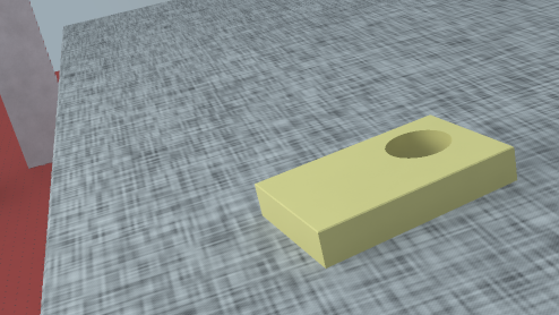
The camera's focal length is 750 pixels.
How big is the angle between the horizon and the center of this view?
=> Approximately 22°
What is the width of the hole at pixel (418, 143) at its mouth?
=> Approximately 3.2 cm
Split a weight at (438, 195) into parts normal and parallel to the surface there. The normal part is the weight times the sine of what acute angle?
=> Approximately 0°
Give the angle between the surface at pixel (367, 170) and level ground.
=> Approximately 0°
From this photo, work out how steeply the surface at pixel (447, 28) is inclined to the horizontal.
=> Approximately 0°
